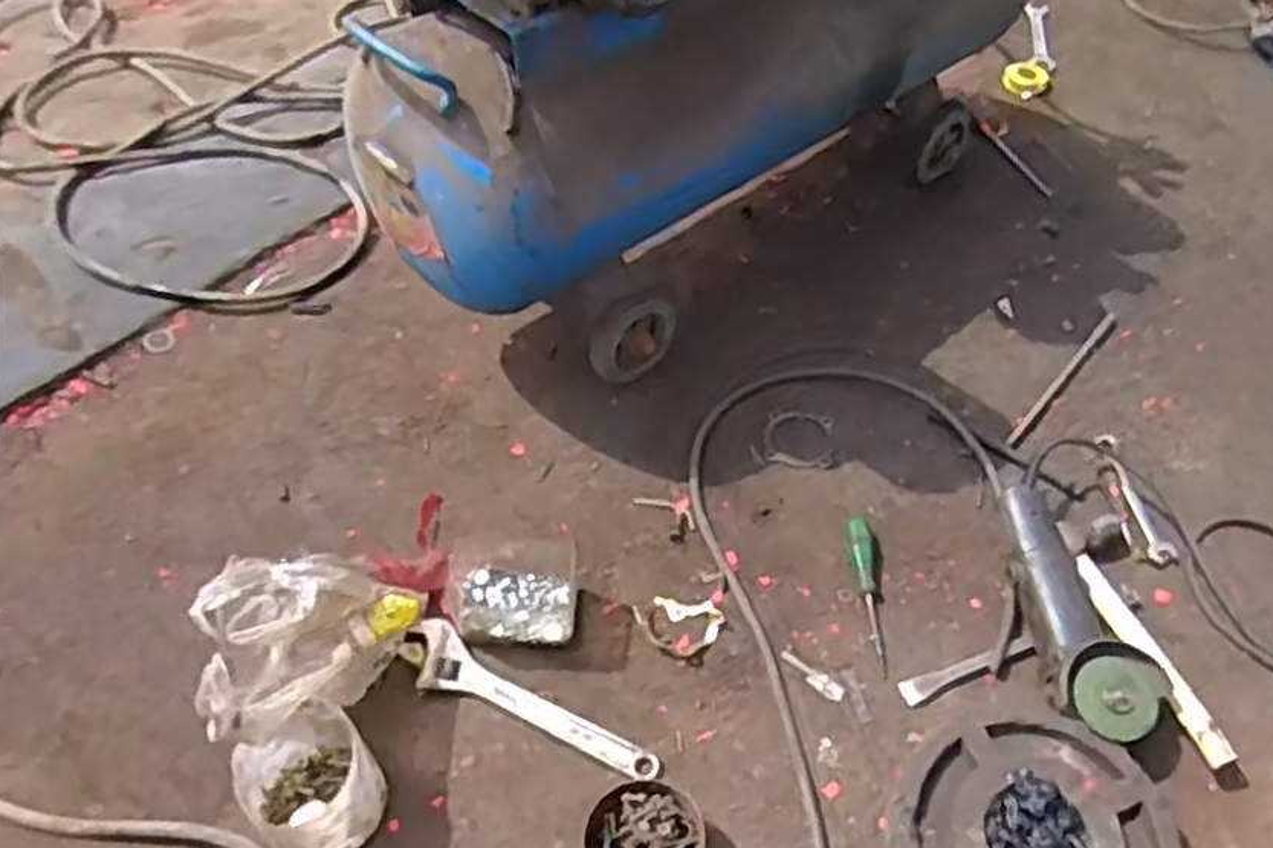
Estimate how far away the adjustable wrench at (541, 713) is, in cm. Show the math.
Opposite edges: (415, 628), (652, 781)
Real size across the view: about 26.9 cm
Size in the image = sqrt((652 - 415)^2 + (781 - 628)^2) = 282 px
Focal length: about 1050 px
Depth = focal length * real size / size in the image = 1050 * 26.9 / 282 = 100.2 cm
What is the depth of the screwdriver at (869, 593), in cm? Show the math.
Opposite edges: (848, 519), (886, 668)
Real size across the view: about 16.3 cm
Size in the image = sqrt((886 - 848)^2 + (668 - 519)^2) = 154 px
Depth = focal length * real size / size in the image = 1050 * 16.3 / 154 = 111.1 cm
